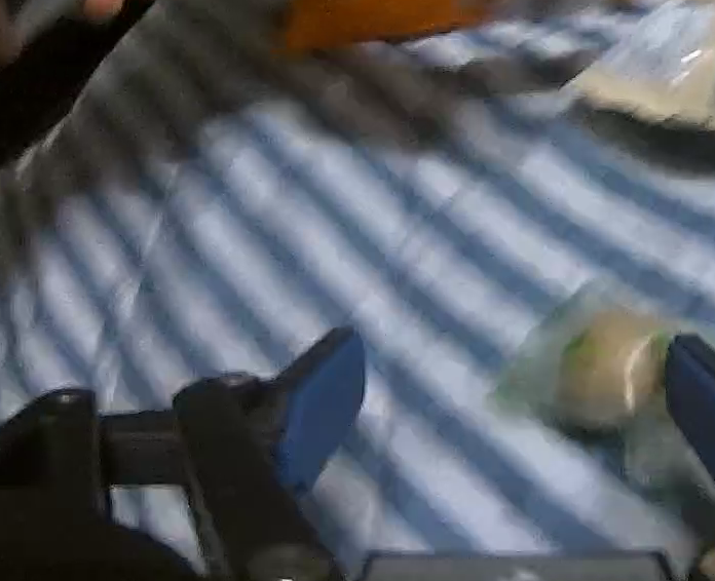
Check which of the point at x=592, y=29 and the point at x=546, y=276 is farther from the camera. the point at x=592, y=29
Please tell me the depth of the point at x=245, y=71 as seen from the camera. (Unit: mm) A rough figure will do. 316 mm
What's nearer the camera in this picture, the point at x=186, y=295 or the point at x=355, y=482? the point at x=355, y=482
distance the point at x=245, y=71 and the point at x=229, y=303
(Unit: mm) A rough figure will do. 116 mm
